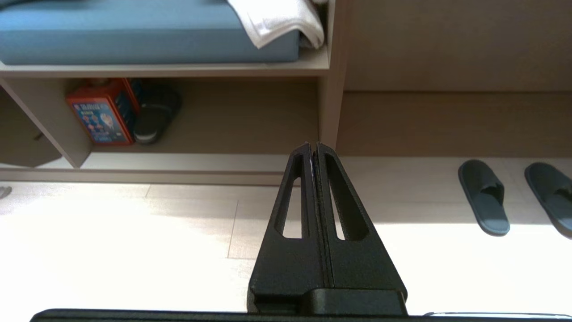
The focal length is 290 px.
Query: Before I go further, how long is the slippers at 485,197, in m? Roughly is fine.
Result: around 0.27 meters
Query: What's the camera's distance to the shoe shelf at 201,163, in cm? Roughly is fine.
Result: around 95 centimeters
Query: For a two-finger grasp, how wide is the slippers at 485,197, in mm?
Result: around 104 millimeters
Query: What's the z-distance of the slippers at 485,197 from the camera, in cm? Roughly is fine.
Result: around 89 centimeters
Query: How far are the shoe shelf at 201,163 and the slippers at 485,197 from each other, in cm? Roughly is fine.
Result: around 89 centimeters
